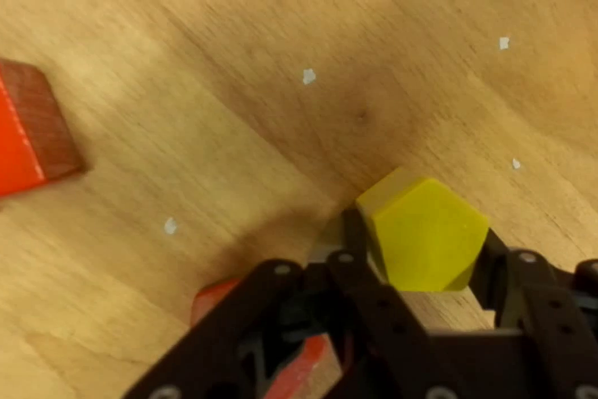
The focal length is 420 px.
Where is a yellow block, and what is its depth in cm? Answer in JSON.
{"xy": [430, 235], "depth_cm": 13.8}
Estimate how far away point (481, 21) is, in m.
0.171
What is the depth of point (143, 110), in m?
0.153
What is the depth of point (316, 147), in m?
0.168
